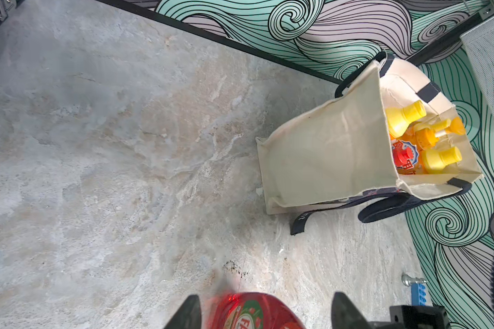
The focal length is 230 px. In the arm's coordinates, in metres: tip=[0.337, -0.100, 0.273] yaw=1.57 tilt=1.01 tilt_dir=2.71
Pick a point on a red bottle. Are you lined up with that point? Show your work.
Red bottle: at (251, 326)
Going straight down, the gripper lands at: (152, 283)
Error right in the image ≈ 0.096 m
Error up in the image ≈ -0.041 m
Image right, in the arm's axes = (cos(yaw), sin(yaw)) = (cos(1.57), sin(1.57)) = (0.001, 1.000)
Image up, in the arm's axes = (-sin(yaw), cos(yaw)) = (-1.000, 0.001)
Move = error right × image right + error up × image up = 0.096 × (0.001, 1.000) + (-0.041) × (-1.000, 0.001) = (0.041, 0.096) m
New position = tip + move = (0.337, -0.100) + (0.041, 0.096) = (0.378, -0.004) m
Length of the move = √(0.041² + 0.096²) = 0.104 m
Lined up (within 0.02 m)? 0.104 ≥ 0.02, so no
